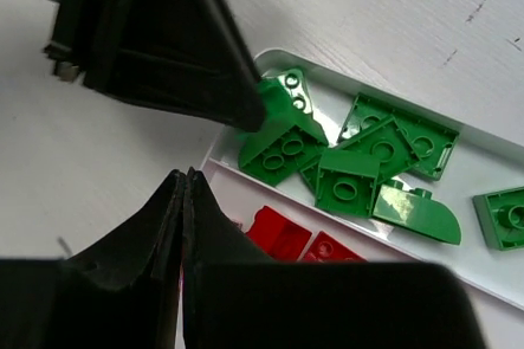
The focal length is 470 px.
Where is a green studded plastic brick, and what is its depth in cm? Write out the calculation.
Location: (517, 218)
Endpoints: (512, 190), (523, 247)
Size in pixels = sqrt((523 - 512)**2 + (247 - 190)**2) = 58 px
Real size ~ 3.1 cm
Distance = focal length * real size / size in pixels = 470 * 3.1 / 58 = 25.1 cm
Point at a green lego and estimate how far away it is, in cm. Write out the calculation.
Location: (383, 140)
Endpoints: (364, 130), (392, 177)
Size in pixels = sqrt((392 - 364)**2 + (177 - 130)**2) = 55 px
Real size ~ 3.2 cm
Distance = focal length * real size / size in pixels = 470 * 3.2 / 55 = 27.3 cm
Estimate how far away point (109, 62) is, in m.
0.193
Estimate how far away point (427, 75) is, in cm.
29.9
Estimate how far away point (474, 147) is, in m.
0.281
